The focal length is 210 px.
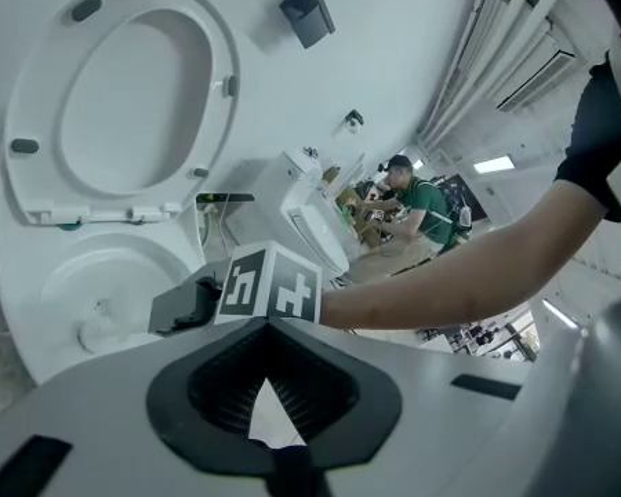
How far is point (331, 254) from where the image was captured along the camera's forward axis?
1.15 metres

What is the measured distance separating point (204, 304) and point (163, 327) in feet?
0.23

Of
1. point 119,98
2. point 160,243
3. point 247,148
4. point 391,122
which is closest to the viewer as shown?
point 119,98

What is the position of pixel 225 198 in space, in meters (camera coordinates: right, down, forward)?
(-0.560, -0.330, 1.276)

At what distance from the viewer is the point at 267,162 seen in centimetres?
126.8

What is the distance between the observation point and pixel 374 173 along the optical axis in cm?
421.5

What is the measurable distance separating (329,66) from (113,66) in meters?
1.01

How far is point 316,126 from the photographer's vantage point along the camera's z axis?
1268mm

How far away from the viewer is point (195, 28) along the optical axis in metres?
0.17

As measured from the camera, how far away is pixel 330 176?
2225mm

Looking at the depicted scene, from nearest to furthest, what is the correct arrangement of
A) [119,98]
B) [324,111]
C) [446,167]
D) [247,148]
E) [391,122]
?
[119,98] < [247,148] < [324,111] < [391,122] < [446,167]

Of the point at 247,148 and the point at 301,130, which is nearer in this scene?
the point at 247,148

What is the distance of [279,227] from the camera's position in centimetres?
113.0

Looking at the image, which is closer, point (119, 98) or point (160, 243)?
point (119, 98)

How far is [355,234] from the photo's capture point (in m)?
2.10

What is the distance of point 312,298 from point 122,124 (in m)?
0.38

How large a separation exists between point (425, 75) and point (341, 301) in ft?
8.21

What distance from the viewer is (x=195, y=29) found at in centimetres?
17.1

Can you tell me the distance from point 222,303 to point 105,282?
44.6 centimetres

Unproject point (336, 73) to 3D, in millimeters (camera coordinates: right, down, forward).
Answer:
(183, -912, 896)

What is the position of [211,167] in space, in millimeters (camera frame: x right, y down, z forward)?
(-212, -175, 396)

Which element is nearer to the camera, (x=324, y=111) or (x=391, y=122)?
(x=324, y=111)
